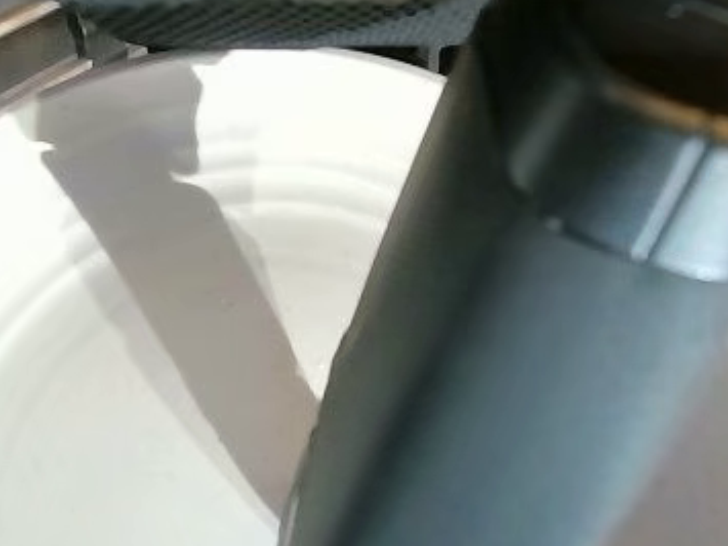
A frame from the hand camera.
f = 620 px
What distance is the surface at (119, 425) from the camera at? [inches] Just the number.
6.4
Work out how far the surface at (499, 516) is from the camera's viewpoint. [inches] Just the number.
2.7
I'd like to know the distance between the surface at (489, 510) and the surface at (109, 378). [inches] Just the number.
5.0
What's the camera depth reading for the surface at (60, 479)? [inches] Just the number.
6.2
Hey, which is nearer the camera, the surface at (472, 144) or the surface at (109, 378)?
surface at (472, 144)
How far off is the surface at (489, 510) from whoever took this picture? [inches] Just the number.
2.7
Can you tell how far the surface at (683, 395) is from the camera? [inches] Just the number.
2.4
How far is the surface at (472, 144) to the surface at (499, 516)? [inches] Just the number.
1.6
